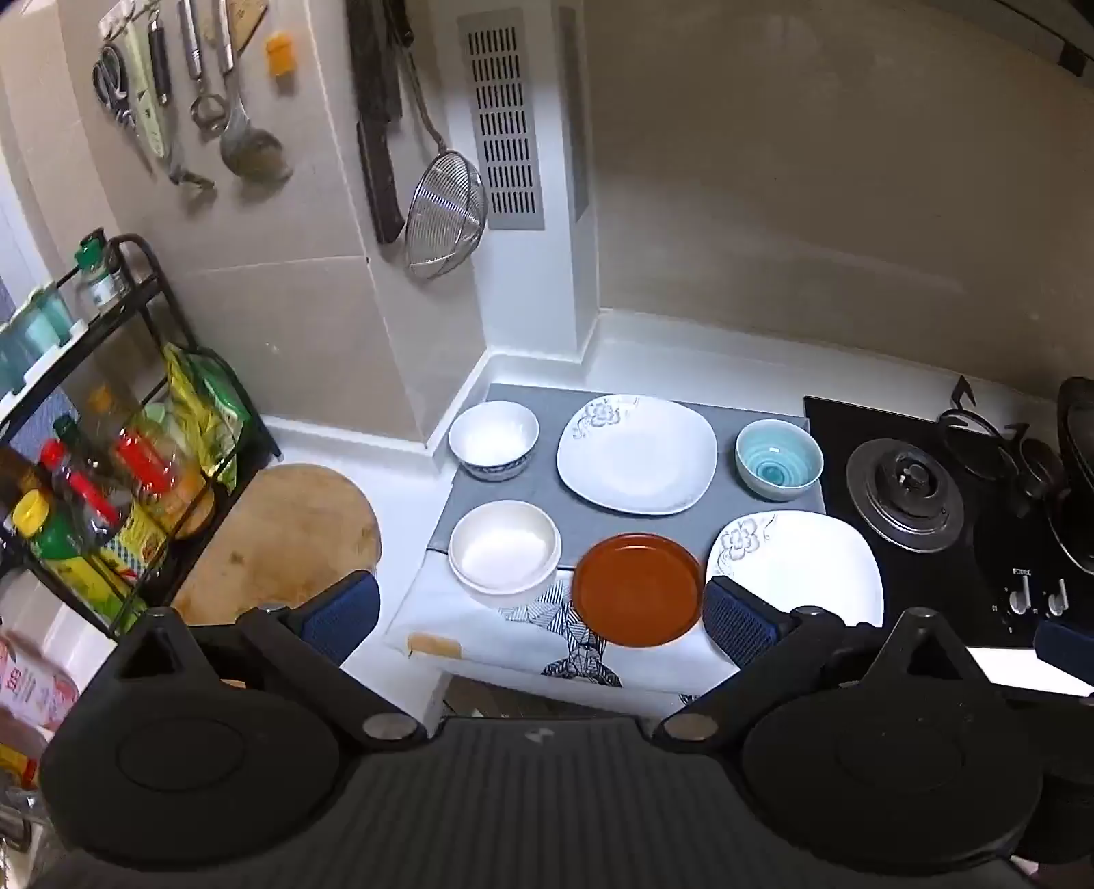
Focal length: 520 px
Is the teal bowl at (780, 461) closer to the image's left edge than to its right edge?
no

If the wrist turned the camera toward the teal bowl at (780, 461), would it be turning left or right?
right

